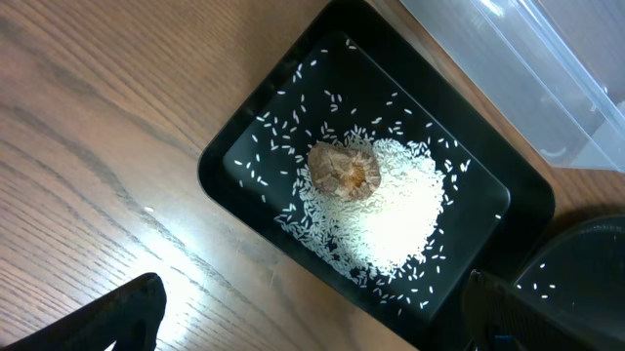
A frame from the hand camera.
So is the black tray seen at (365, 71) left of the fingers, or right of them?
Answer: Right.
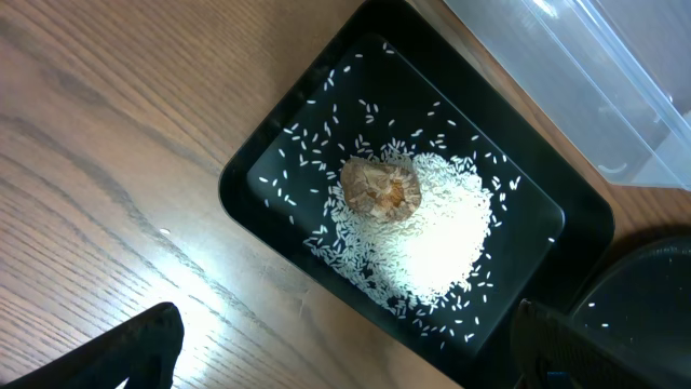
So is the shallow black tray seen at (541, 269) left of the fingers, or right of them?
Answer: Right.
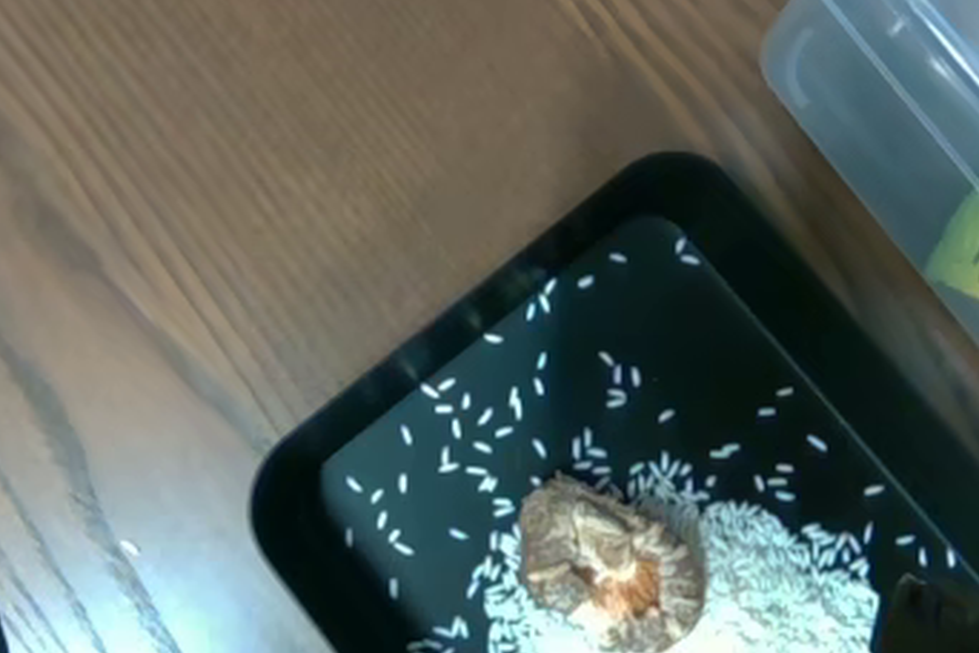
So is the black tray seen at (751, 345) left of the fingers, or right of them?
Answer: Right.
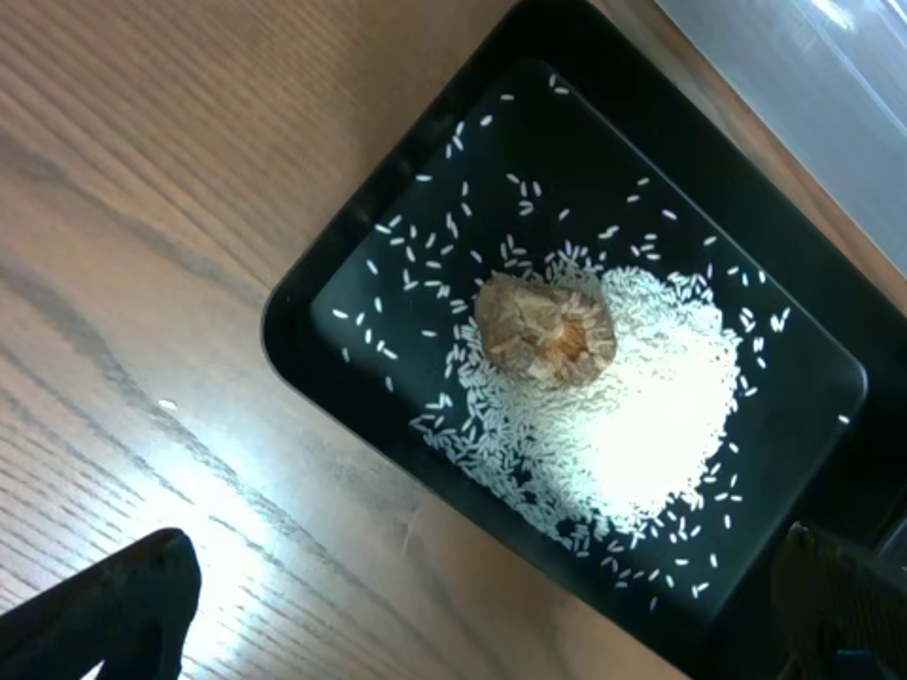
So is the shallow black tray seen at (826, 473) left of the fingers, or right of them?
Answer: Right.
